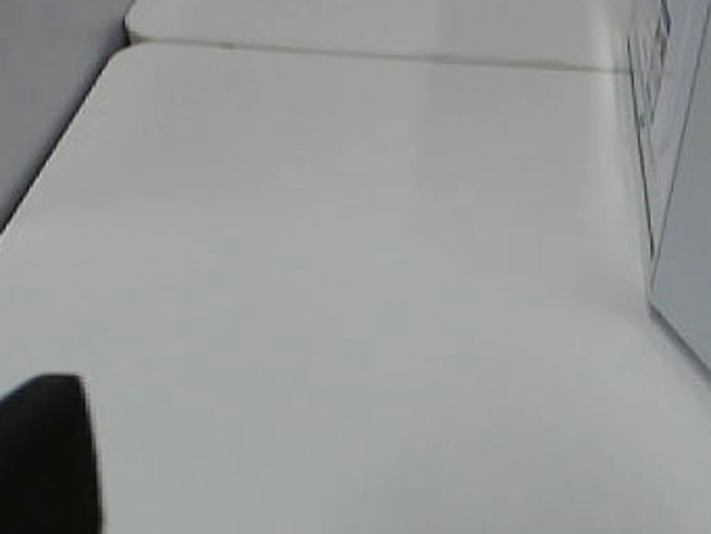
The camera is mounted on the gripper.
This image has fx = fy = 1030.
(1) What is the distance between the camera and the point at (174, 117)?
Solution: 65 cm
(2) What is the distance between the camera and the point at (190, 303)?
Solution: 54 cm
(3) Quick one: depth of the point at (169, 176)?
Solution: 61 cm
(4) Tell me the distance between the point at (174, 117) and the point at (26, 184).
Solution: 10 cm
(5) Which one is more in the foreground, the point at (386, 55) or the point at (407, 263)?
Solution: the point at (407, 263)
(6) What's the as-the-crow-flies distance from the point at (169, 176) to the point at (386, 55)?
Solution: 18 cm
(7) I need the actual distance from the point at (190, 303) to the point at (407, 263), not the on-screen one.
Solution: 11 cm
